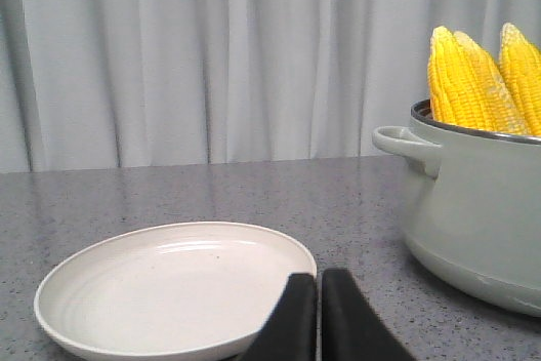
vertically in the picture, does the cream plate @ 167,296 go down or up to reach the pot @ 538,225? Return JSON. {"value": "up"}
The pot @ 538,225 doesn't move. Which way, right or left, does the cream plate @ 167,296 need to travel in the image to reach it? Return JSON. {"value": "right"}
Picture the gripper moving 3.7 inches forward the way it points: would its fingertips end up past the cream plate @ 167,296? Return JSON. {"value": false}
Is advancing the gripper 3.5 inches too little to take its fingertips up to the pot @ 538,225? Return JSON. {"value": true}
